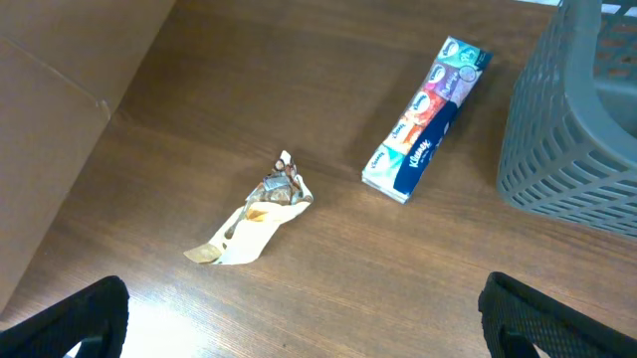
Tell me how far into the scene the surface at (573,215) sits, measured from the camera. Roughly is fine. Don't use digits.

three hundred eighty-five millimetres

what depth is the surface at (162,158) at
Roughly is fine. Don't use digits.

five hundred seventy-three millimetres

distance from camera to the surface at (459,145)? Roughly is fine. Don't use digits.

five hundred ten millimetres

